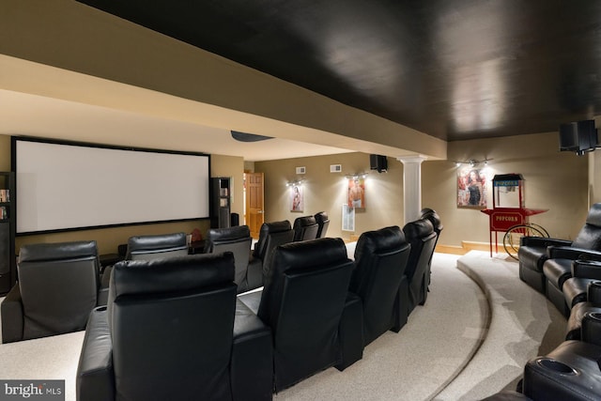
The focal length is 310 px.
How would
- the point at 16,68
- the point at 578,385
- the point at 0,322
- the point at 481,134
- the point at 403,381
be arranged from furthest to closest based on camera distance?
the point at 481,134 > the point at 0,322 > the point at 403,381 > the point at 16,68 > the point at 578,385

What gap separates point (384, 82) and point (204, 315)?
2541mm

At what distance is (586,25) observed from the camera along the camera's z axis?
6.51ft

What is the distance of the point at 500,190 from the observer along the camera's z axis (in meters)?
6.28

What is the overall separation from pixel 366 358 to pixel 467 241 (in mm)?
5158

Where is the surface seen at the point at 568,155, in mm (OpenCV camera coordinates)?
(4874, -819, 5664)

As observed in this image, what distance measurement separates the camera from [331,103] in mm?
3486

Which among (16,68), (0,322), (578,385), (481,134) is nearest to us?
(578,385)

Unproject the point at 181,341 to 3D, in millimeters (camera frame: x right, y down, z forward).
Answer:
(-594, 705, 1559)

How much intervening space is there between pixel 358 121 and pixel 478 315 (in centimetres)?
262

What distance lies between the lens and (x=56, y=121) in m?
4.52

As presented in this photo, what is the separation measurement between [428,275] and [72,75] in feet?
13.7

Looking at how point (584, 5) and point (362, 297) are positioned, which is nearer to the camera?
point (584, 5)

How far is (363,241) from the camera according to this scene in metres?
2.40

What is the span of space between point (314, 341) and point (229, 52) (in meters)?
2.13

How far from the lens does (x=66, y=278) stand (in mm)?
2951

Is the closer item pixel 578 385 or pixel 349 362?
pixel 578 385

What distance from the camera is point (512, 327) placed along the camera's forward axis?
2.79 meters

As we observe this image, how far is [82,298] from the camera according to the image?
3.08 meters

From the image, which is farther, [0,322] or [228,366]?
[0,322]

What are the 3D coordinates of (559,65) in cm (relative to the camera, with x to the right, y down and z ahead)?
(219, -114, 264)

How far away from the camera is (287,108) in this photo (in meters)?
2.91

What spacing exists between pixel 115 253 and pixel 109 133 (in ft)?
8.80
